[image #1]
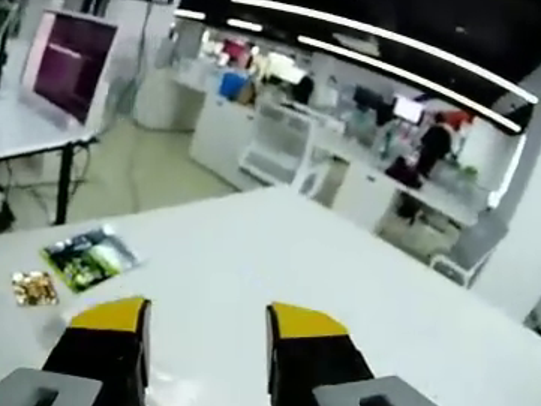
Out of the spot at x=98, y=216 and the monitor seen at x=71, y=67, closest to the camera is the monitor seen at x=71, y=67.
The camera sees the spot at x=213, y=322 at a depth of 0.5 m.
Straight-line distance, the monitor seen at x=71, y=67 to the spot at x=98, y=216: 1.4 m.
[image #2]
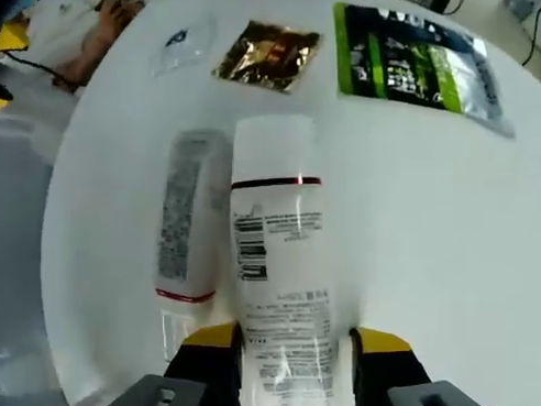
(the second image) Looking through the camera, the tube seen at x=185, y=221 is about 0.1 m away.
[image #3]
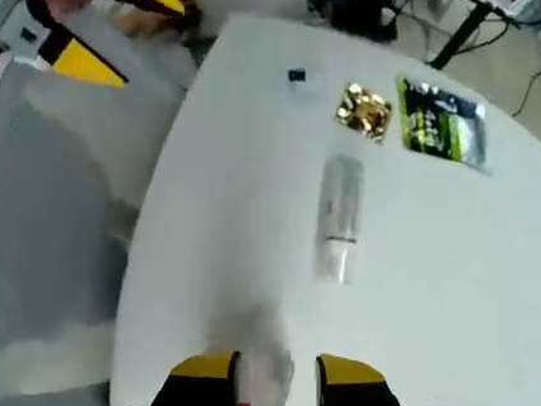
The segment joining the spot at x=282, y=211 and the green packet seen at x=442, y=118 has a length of 0.3 m.
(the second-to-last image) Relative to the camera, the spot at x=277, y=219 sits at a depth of 0.1 m.
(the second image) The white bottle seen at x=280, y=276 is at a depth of 0.1 m.
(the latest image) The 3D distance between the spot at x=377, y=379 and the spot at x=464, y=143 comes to 0.4 m.
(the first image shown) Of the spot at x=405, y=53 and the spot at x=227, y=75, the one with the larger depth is the spot at x=405, y=53.
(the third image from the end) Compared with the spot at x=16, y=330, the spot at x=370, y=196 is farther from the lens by 2.1 m.
